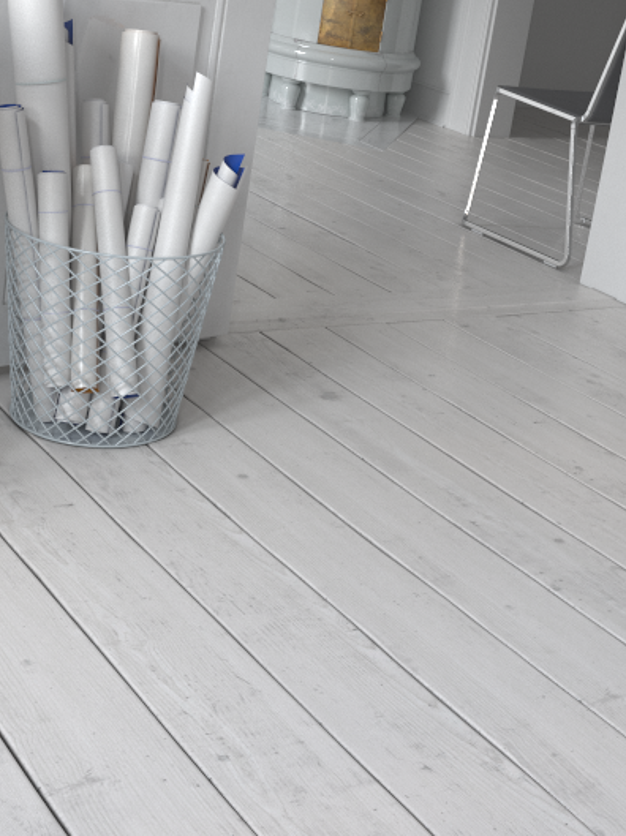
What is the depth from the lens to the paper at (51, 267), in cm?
234.9
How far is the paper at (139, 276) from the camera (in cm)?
245.0
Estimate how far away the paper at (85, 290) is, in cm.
240.1
